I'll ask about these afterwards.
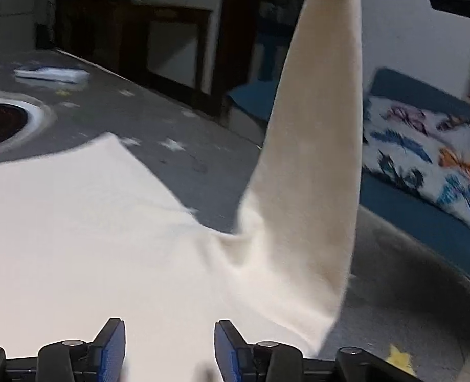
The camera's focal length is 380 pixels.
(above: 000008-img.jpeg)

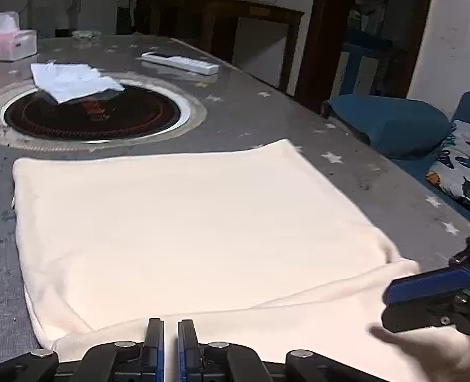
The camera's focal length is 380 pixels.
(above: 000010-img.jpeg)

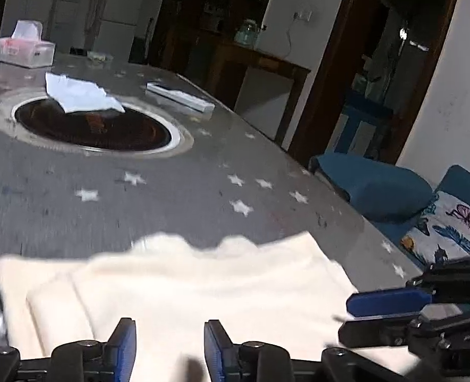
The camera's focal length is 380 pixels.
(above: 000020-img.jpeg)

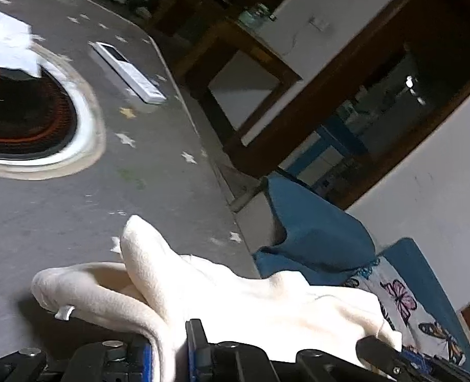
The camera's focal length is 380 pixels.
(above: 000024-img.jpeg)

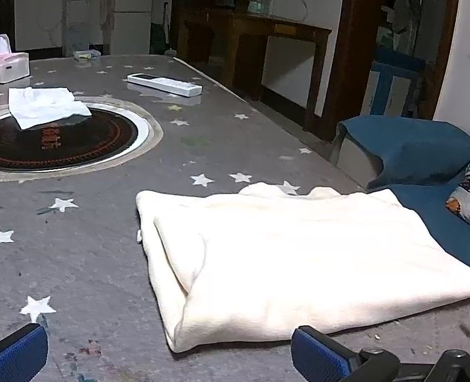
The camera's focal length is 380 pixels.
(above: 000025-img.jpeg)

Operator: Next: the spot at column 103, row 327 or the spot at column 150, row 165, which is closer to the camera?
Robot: the spot at column 103, row 327
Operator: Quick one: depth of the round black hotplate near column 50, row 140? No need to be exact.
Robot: about 0.45 meters
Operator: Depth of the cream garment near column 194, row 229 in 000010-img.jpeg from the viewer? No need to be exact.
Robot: about 0.27 meters
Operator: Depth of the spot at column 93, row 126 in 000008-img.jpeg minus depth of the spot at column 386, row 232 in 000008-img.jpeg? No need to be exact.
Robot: about 0.11 meters
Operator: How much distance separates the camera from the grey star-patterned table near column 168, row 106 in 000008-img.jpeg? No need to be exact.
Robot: about 0.57 meters
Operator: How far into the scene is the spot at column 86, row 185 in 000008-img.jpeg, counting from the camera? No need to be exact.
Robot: about 0.31 meters
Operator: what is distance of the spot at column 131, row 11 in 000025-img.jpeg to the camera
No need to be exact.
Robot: about 4.09 meters
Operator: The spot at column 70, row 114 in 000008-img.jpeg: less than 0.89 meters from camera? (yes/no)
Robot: yes
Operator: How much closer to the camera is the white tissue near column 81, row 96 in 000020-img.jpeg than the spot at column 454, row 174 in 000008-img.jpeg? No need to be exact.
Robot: 0.66 meters
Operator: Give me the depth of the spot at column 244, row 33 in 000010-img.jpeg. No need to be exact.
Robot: about 3.01 meters
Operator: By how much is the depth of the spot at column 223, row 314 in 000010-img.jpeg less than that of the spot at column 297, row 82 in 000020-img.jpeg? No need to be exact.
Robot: 2.49 meters
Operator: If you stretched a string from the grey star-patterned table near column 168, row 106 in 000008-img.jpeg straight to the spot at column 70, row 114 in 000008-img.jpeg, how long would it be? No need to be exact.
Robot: about 0.15 meters
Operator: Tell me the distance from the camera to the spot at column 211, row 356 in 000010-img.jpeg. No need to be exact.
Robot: about 0.11 meters
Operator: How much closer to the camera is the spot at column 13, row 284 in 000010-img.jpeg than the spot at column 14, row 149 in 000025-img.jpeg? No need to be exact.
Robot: 0.22 meters
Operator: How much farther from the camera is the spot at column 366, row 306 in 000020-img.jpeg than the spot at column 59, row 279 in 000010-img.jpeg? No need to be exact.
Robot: 0.04 meters
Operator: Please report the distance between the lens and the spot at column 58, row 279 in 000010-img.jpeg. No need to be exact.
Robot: about 0.20 meters
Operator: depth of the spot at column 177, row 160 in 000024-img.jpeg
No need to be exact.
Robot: about 0.51 meters
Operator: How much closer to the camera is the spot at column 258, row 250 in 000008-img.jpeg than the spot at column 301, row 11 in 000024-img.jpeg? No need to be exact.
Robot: 2.43 meters
